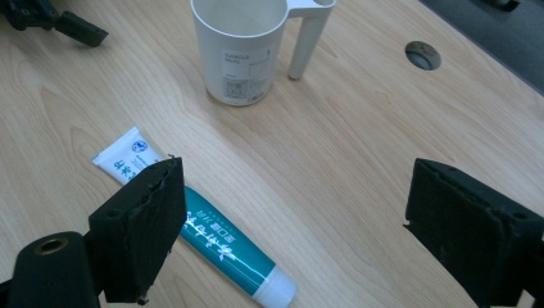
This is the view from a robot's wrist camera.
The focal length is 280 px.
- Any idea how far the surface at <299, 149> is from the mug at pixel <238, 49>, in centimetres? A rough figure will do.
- The distance of the surface at <299, 149> from the mug at pixel <238, 49> is about 11 cm.
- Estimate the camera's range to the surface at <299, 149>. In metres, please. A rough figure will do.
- The distance from the camera to the surface at <299, 149> is 0.28 m.
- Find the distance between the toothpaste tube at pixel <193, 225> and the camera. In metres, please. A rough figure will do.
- The distance from the camera to the toothpaste tube at pixel <193, 225> is 0.21 m.
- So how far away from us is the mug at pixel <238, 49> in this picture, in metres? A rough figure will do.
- The mug at pixel <238, 49> is at a depth of 0.21 m.
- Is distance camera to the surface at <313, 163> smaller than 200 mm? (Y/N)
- N.
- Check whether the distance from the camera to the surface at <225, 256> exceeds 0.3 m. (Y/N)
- N.
